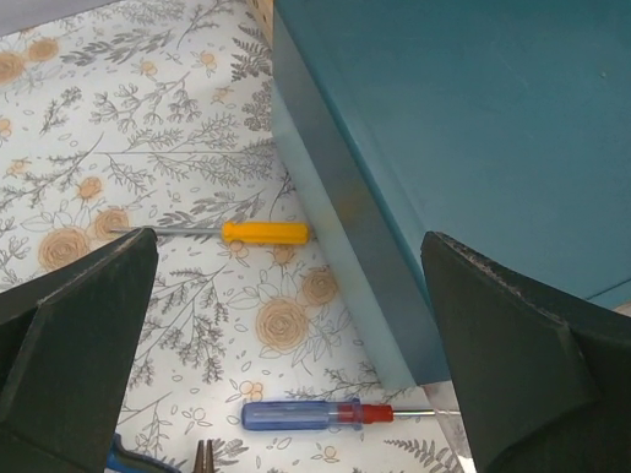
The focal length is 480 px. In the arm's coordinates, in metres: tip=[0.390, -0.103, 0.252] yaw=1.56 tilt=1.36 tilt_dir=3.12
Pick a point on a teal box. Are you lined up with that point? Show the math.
Teal box: at (491, 96)
Going straight down, the gripper lands at: (271, 354)
Offset right in the picture ≈ 0.117 m
Offset up in the picture ≈ 0.115 m
Picture right, in the arm's axes = (cos(yaw), sin(yaw)) = (cos(1.56), sin(1.56)) = (0.011, 1.000)
Picture up, in the arm's axes = (-sin(yaw), cos(yaw)) = (-1.000, 0.011)
Move = offset right × picture right + offset up × picture up = 0.117 × (0.011, 1.000) + 0.115 × (-1.000, 0.011) = (-0.114, 0.118) m
Target = tip + move = (0.390, -0.103) + (-0.114, 0.118) = (0.276, 0.015) m
Distance to move = √((-0.114)² + 0.118²) = 0.164 m
Lined up (within 0.02 m)? 0.164 ≥ 0.02, so no
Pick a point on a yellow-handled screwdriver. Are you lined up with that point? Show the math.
Yellow-handled screwdriver: at (251, 233)
Going straight down, the gripper lands at: (271, 354)
Offset right in the picture ≈ -0.018 m
Offset up in the picture ≈ 0.088 m
Picture right, in the arm's axes = (cos(yaw), sin(yaw)) = (cos(1.56), sin(1.56)) = (0.011, 1.000)
Picture up, in the arm's axes = (-sin(yaw), cos(yaw)) = (-1.000, 0.011)
Move = offset right × picture right + offset up × picture up = -0.018 × (0.011, 1.000) + 0.088 × (-1.000, 0.011) = (-0.088, -0.017) m
Target = tip + move = (0.390, -0.103) + (-0.088, -0.017) = (0.302, -0.120) m
Distance to move = √((-0.088)² + (-0.017)²) = 0.090 m
Lined up (within 0.02 m)? 0.090 ≥ 0.02, so no
